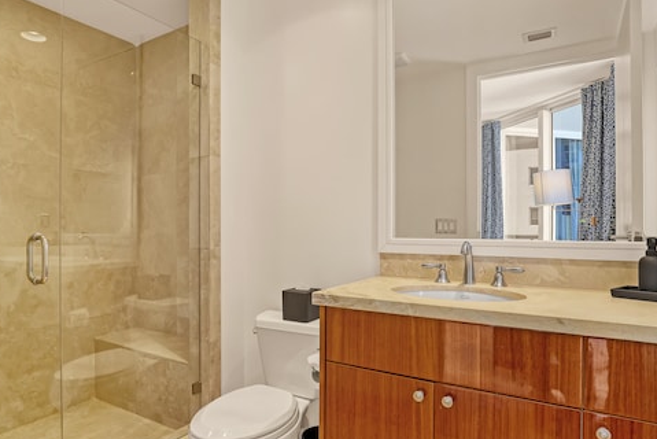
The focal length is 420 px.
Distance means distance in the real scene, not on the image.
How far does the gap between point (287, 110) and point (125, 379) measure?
164 centimetres

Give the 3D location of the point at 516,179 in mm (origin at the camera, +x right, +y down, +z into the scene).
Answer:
(711, -154, 1694)

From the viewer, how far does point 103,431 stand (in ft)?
6.31

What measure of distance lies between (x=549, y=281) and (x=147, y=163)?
6.52ft

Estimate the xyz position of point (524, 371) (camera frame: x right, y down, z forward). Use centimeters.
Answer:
(48, 38, 109)

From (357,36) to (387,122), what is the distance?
1.45ft

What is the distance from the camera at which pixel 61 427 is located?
6.19 ft

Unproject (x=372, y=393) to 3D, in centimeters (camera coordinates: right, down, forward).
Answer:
(13, 52, 127)

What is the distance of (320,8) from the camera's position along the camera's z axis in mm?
2059

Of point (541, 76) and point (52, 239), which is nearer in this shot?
point (541, 76)

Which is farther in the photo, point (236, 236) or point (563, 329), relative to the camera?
point (236, 236)

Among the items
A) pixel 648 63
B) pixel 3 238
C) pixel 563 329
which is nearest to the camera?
pixel 563 329

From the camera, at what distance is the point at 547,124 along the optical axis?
162 cm

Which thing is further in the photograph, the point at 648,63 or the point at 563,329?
the point at 648,63

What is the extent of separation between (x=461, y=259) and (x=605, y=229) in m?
0.48

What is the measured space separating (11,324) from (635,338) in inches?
99.4

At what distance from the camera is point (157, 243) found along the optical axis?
87.2 inches

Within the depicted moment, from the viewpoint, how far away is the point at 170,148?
2222 millimetres

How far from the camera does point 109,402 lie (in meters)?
2.05

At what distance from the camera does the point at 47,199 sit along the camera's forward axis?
2053 millimetres

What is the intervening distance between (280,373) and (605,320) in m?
1.30

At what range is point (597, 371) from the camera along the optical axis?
3.38 ft

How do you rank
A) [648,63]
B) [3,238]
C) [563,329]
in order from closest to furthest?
1. [563,329]
2. [648,63]
3. [3,238]
